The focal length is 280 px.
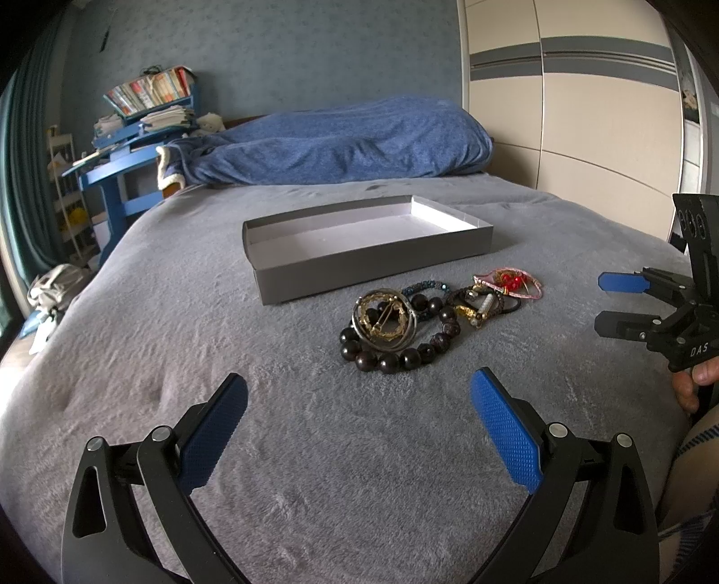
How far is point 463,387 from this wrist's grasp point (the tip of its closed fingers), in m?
0.074

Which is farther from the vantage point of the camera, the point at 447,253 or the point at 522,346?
the point at 447,253

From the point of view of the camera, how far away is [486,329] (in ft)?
0.672

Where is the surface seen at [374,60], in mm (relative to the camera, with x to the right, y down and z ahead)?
(100, -1629, 1390)

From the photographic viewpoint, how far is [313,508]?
9.7 centimetres

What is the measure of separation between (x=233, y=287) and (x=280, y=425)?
18.3 cm

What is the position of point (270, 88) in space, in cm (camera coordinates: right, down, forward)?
(-56.9, -133.5, 134.0)

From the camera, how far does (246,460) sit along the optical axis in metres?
0.118

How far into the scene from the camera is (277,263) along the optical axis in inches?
12.64

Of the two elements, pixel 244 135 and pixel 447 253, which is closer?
pixel 447 253

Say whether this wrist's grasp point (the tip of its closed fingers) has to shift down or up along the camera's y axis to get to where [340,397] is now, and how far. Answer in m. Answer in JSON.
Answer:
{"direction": "down", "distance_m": 0.025}

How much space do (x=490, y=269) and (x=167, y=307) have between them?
1.196 ft

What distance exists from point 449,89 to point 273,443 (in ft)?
7.738

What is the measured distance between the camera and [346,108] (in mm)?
1149

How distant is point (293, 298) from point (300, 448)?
0.147 metres

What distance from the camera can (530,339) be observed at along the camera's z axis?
18.9 centimetres

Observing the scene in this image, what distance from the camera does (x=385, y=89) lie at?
1531mm

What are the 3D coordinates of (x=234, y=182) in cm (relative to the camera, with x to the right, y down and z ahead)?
(-46.6, -42.7, 89.5)

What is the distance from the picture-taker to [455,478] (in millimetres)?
107

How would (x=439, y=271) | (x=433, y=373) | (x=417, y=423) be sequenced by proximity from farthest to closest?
1. (x=439, y=271)
2. (x=433, y=373)
3. (x=417, y=423)

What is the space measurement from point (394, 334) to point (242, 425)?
123 millimetres

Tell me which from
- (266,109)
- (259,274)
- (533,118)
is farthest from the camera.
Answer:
(266,109)

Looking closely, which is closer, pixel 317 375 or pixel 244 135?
pixel 317 375

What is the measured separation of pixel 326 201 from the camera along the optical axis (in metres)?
0.589

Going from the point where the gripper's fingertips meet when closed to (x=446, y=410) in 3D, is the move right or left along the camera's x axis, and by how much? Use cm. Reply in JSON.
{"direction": "right", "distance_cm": 5.0}

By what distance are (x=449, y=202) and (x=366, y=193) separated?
204 mm

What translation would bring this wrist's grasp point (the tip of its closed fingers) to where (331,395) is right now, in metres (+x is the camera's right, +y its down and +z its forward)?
(-0.016, 0.024, 0.028)
